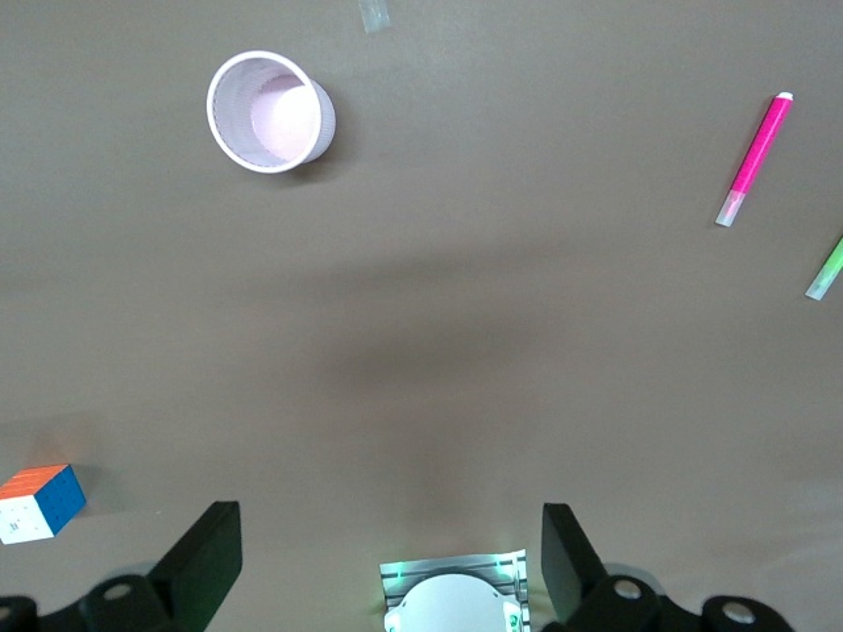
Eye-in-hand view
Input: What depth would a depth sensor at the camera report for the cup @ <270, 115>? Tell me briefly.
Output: 19.1 inches or so.
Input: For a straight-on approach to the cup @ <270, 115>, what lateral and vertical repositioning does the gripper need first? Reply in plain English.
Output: 5.5 inches to the left and 9.1 inches up to line up with the cup @ <270, 115>.
